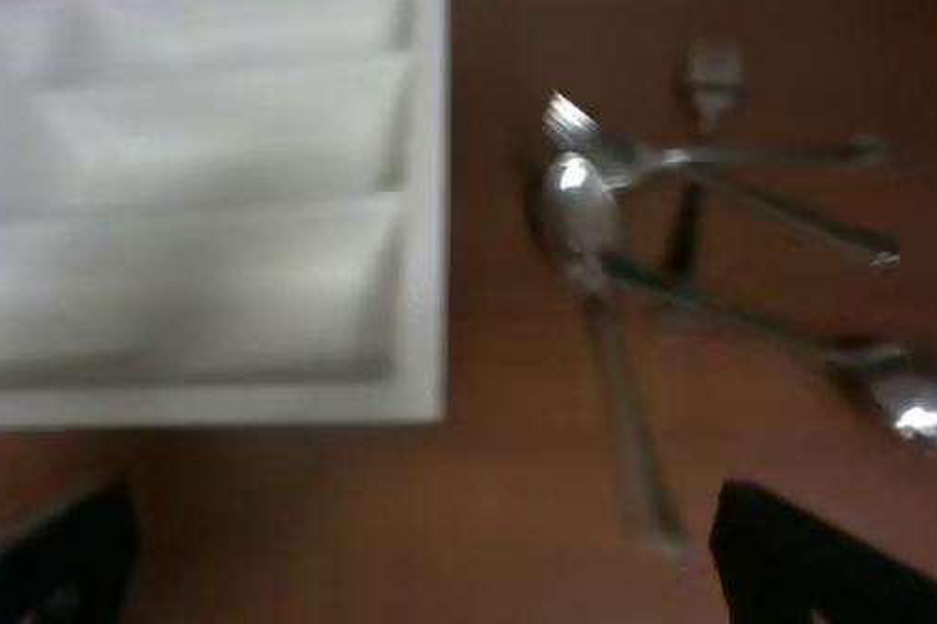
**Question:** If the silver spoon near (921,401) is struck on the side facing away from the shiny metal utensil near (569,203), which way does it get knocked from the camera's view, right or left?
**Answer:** Left

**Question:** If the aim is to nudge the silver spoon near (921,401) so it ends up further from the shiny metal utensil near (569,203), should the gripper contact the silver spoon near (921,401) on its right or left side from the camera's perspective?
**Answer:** Left

